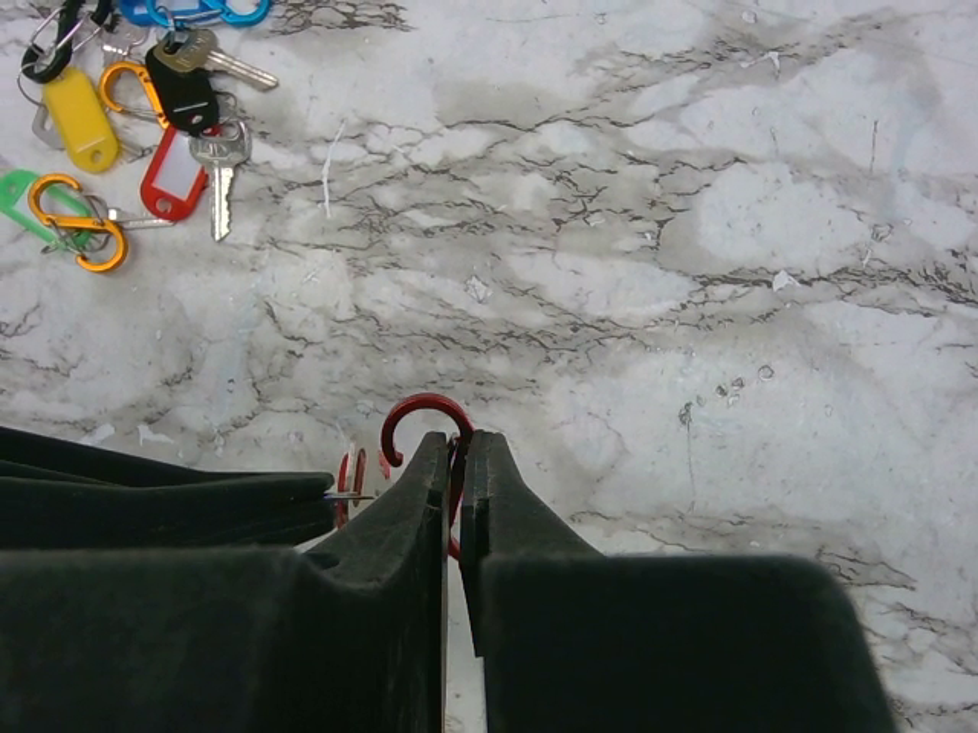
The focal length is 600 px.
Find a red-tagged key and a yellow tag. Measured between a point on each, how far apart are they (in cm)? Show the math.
Red-tagged key: at (174, 182), depth ~ 25.8 cm
Yellow tag: at (72, 103), depth ~ 26.3 cm
Difference across the image ~ 6.1 cm
Depth difference = 26.3 - 25.8 = 0.5 cm
Straight-line distance = sqrt(difference across the image**2 + depth difference**2) = sqrt(6.1**2 + 0.5**2) = 6.1 cm
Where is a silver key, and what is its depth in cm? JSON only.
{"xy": [222, 151], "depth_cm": 25.9}
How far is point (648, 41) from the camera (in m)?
0.25
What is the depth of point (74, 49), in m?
0.27
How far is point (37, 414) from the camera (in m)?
0.27
